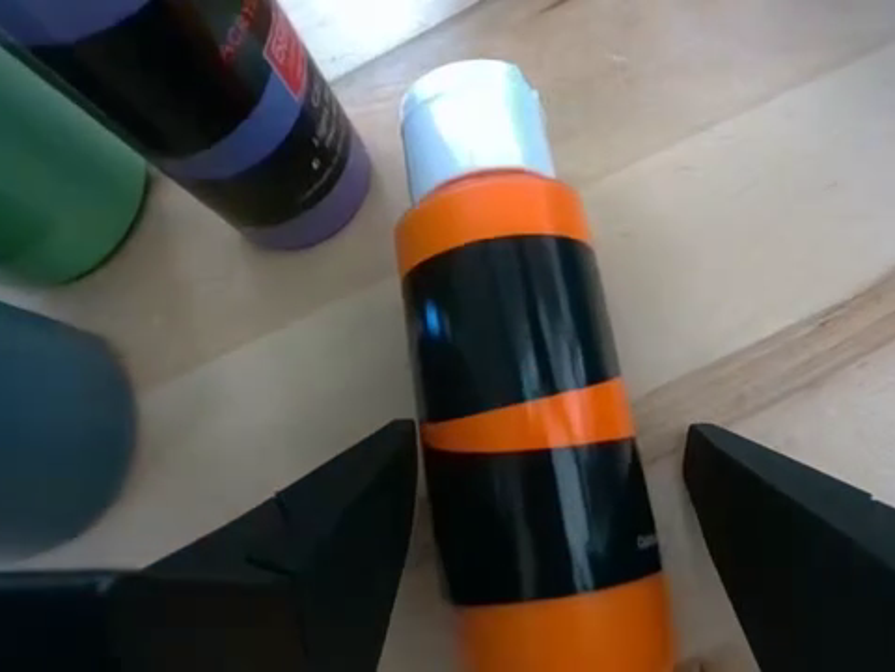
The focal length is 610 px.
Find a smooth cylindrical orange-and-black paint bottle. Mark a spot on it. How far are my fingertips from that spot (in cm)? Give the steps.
Where the fingertips would meet: pixel (555, 447), depth ≈ 11.0 cm
Smooth cylindrical orange-and-black paint bottle: pixel (537, 488), depth ≈ 8.1 cm
Forward = object depth − fingertip depth = 8.1 − 11.0 = -2.9 cm
Right of the fingertips ≈ -0.5 cm
Down from the fingertips ≈ 0.1 cm
Total distance = √(forward² + right² + down²) = √((-2.9)² + (-0.5)² + 0.1²) = 2.9 cm
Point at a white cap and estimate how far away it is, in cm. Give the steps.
Pixel: (470, 114)
Opposite edges: (403, 138), (542, 112)
Apparent size = √((542 − 403)² + (138 − 112)²) = 141 px
True size ≈ 2.4 cm
Depth = focal length × true size ÷ apparent size = 610 × 2.4 ÷ 141 = 10.4 cm
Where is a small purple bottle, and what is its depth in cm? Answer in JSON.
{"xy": [189, 71], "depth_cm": 7.7}
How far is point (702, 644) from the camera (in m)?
0.101
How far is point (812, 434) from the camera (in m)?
0.107
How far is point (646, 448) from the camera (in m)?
0.109
